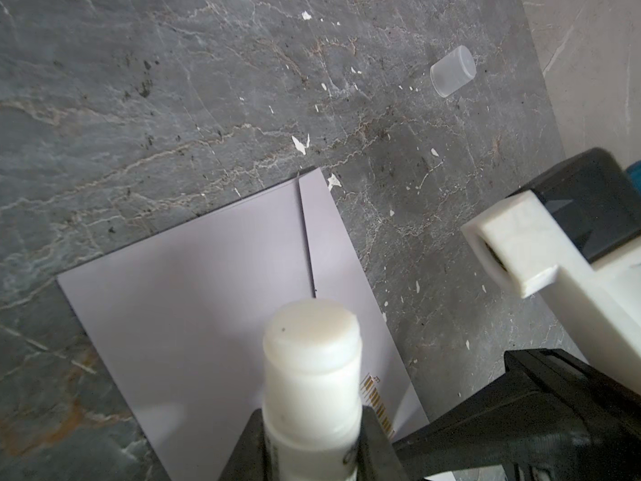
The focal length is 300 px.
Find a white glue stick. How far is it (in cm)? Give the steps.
Pixel: (312, 343)
Edge pixels: (263, 420), (360, 420)
Apparent span = 360 − 263 = 97 px
Real span ≈ 2.2 cm
Depth = focal length × real span / apparent span = 300 × 2.2 / 97 = 6.8 cm
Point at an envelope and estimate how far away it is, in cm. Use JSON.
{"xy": [174, 303], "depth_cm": 10.3}
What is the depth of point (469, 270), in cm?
22.8
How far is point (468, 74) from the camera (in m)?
0.23
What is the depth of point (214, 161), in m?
0.12
